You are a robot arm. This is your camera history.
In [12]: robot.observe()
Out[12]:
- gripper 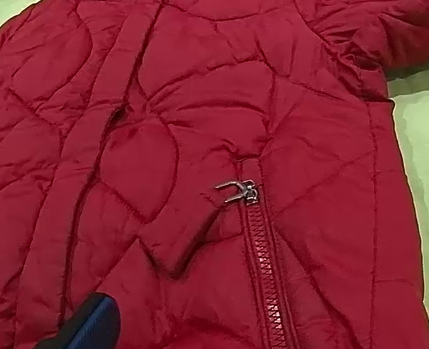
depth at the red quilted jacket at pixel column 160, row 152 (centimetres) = 24.9
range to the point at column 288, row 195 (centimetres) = 21.5
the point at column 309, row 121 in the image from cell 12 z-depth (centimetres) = 24.1
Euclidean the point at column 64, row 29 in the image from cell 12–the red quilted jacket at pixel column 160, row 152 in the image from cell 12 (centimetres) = 22.7
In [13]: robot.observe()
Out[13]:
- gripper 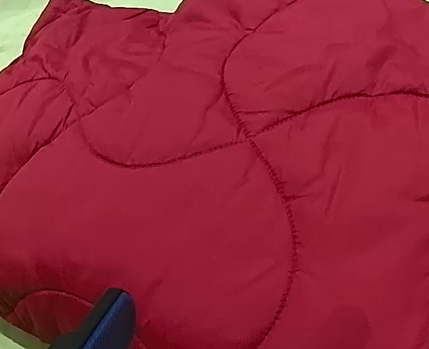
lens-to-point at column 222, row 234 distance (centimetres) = 17.6
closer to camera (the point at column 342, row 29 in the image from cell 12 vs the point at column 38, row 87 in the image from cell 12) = point at column 342, row 29 in the image from cell 12
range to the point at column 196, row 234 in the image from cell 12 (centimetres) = 21.4
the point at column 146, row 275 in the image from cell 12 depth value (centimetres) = 21.2
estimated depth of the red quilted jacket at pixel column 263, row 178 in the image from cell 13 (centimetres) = 18.6
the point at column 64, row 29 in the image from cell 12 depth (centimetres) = 37.7
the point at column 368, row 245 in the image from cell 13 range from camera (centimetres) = 15.8
